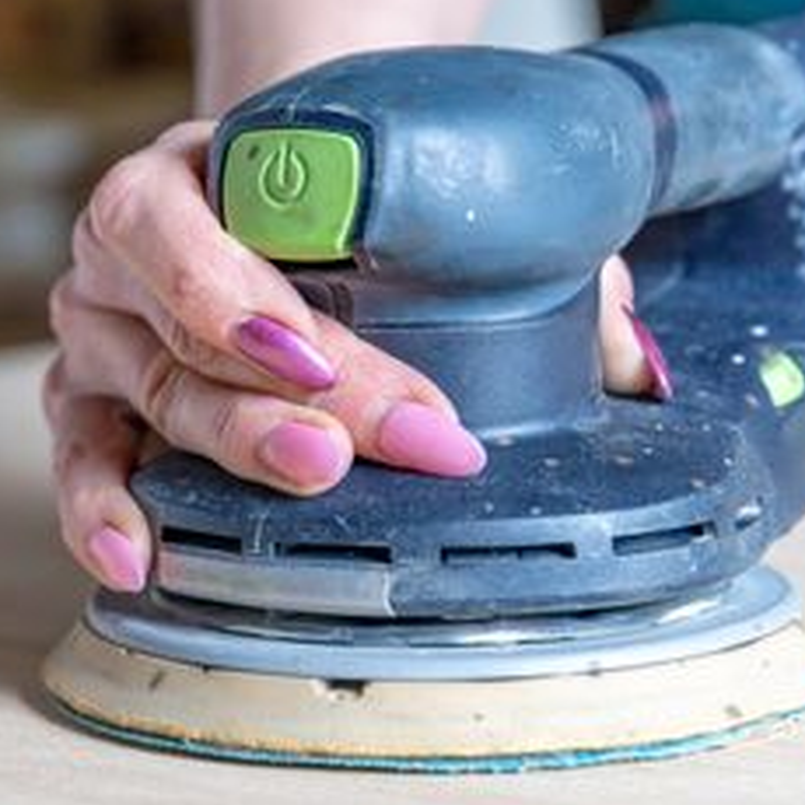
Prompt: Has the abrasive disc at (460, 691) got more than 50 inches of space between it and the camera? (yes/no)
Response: no

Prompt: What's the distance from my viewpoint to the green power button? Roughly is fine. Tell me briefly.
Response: The green power button sits about 29 inches away.

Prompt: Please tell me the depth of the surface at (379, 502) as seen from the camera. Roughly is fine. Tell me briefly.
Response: I'd estimate 30 inches.

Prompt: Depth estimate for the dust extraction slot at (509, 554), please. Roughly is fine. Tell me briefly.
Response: Depth: 29 inches.

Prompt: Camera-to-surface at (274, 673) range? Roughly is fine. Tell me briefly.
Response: Roughly 30 inches from the viewpoint.

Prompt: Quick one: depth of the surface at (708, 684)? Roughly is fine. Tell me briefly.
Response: About 30 inches.

